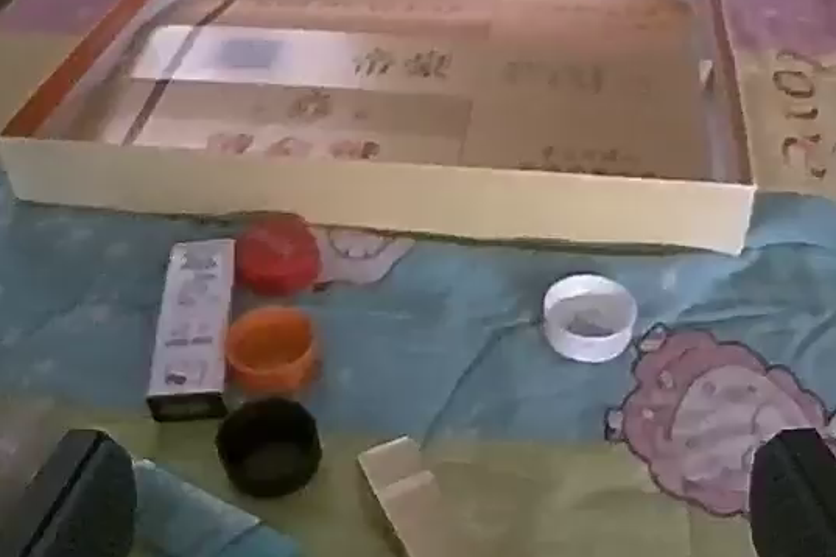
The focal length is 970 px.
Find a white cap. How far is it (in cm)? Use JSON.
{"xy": [589, 319], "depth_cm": 31.2}
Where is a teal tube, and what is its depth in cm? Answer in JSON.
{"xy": [220, 545], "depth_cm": 24.1}
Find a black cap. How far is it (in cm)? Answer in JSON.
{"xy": [270, 447], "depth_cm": 27.0}
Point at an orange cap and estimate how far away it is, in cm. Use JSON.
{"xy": [270, 346], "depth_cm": 30.3}
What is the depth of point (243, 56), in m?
0.465
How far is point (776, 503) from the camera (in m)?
0.103
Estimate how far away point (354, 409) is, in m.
0.293
